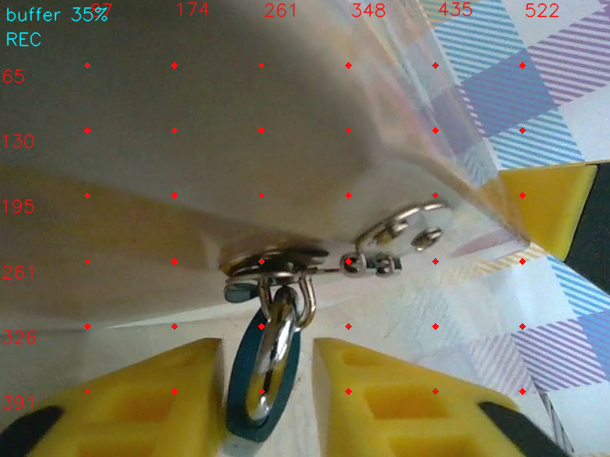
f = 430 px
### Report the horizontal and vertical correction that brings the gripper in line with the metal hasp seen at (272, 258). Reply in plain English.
Adjust 0.000 metres to the right and 0.026 metres up.

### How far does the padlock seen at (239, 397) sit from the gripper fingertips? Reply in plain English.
Looks like 0.017 metres.

